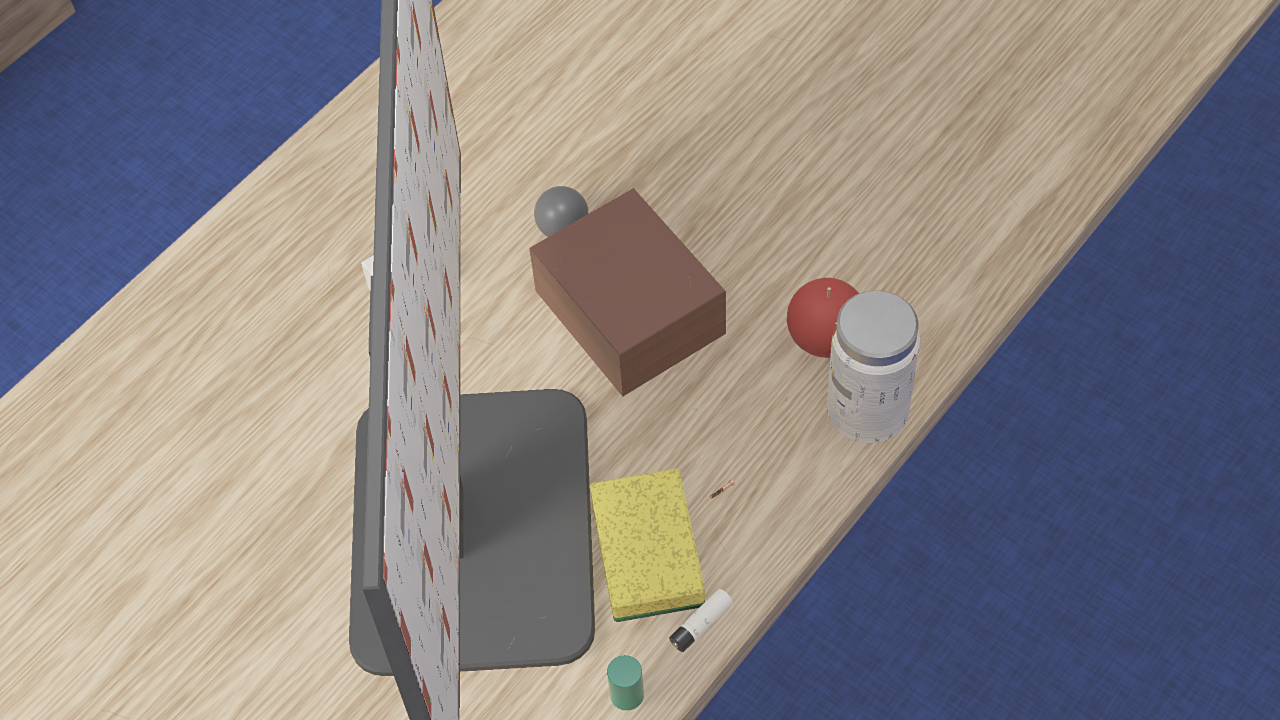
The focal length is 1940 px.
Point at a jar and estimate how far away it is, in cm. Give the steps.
Pixel: (872, 366)
Edges: (830, 360), (914, 372)
Apparent size = sqrt((914 - 830)^2 + (372 - 360)^2) = 85 px
Physical size ≈ 5.9 cm
Depth = focal length * physical size / apparent size = 1940 * 5.9 / 85 = 134.7 cm
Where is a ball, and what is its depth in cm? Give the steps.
Pixel: (559, 209)
Edges: (535, 220), (580, 194)
Apparent size = sqrt((580 - 535)^2 + (220 - 194)^2) = 52 px
Physical size ≈ 4.0 cm
Depth = focal length * physical size / apparent size = 1940 * 4.0 / 52 = 149.2 cm
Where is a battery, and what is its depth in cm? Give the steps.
Pixel: (700, 620)
Edges: (674, 646), (727, 594)
Apparent size = sqrt((727 - 674)^2 + (646 - 594)^2) = 74 px
Physical size ≈ 5.2 cm
Depth = focal length * physical size / apparent size = 1940 * 5.2 / 74 = 136.3 cm
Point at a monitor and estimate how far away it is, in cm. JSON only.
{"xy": [418, 436], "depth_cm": 107.0}
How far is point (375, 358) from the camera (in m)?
0.962
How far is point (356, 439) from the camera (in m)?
1.425
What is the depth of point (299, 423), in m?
1.444
